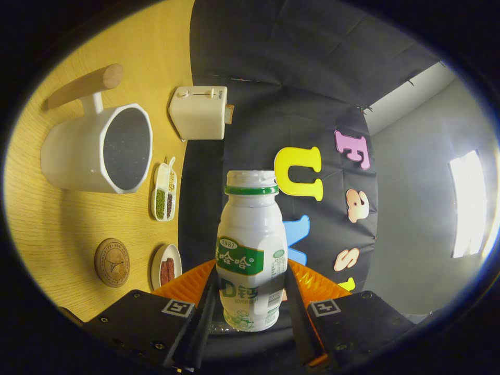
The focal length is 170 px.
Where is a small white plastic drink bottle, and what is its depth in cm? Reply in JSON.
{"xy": [250, 250], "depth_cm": 10.2}
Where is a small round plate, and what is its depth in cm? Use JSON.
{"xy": [158, 266], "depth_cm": 37.1}
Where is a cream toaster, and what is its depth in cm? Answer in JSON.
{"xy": [199, 111], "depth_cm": 54.8}
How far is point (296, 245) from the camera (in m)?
0.941
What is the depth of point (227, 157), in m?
0.980
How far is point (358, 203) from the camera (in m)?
1.113
